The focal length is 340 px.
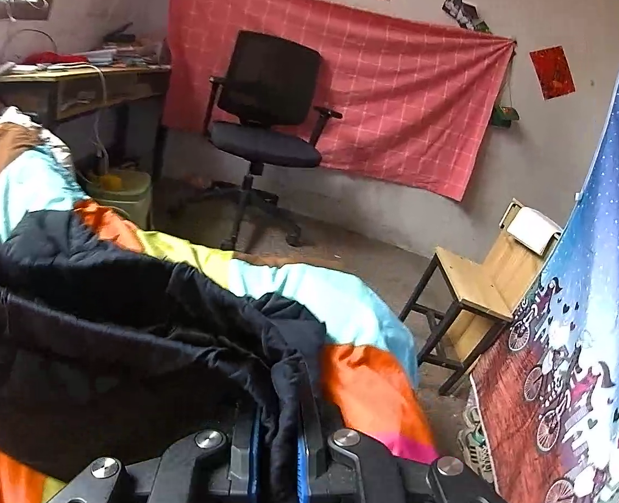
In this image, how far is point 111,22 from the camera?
122.1 centimetres

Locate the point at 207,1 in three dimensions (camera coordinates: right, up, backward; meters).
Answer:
(-0.477, 1.333, -1.362)

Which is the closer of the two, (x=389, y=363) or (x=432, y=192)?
(x=389, y=363)

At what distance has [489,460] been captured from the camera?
786 millimetres

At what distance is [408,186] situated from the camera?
1.929 m

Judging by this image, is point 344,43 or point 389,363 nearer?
point 389,363

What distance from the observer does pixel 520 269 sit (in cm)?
113.3

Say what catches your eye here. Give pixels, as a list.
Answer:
- jacket (71, 338)

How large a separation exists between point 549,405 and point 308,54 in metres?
1.733

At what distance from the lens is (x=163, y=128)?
1.773 metres

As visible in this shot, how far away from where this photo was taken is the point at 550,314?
78.5cm

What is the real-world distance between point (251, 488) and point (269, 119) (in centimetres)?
173.0

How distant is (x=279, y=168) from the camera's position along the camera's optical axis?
75.16 inches

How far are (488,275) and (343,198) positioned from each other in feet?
3.296

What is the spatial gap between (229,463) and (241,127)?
156.5 cm

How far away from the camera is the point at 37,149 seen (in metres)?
0.566

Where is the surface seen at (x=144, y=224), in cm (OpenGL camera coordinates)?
(-57.8, 10.8, -109.4)

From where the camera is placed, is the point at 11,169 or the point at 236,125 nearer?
the point at 11,169
